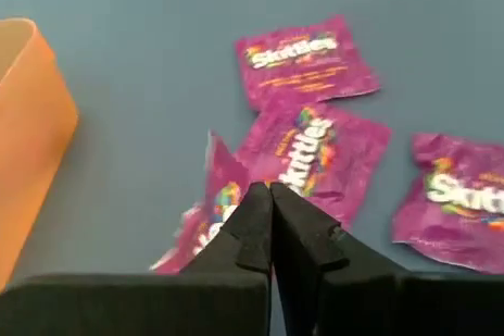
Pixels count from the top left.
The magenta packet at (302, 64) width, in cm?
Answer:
Something like 8.1 cm.
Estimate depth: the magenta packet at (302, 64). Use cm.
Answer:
About 23.5 cm from the camera.
